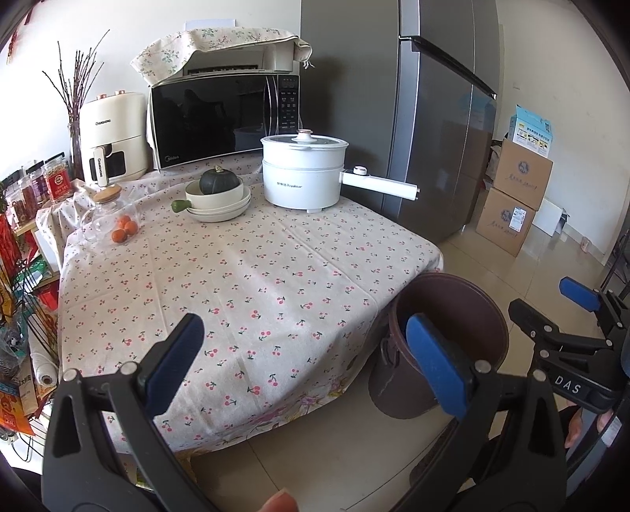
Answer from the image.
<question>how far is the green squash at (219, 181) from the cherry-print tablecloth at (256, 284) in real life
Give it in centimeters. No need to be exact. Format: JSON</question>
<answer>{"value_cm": 29}</answer>
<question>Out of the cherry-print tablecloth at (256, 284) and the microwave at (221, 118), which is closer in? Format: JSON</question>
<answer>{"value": "cherry-print tablecloth"}</answer>
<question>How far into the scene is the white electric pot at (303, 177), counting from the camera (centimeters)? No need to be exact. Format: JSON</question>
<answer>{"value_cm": 57}</answer>
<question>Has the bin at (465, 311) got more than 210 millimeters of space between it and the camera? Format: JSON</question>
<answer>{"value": true}</answer>
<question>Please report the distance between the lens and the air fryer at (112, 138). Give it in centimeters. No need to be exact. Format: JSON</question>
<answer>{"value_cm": 49}</answer>
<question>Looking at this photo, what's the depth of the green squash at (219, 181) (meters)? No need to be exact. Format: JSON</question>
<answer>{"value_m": 0.54}</answer>
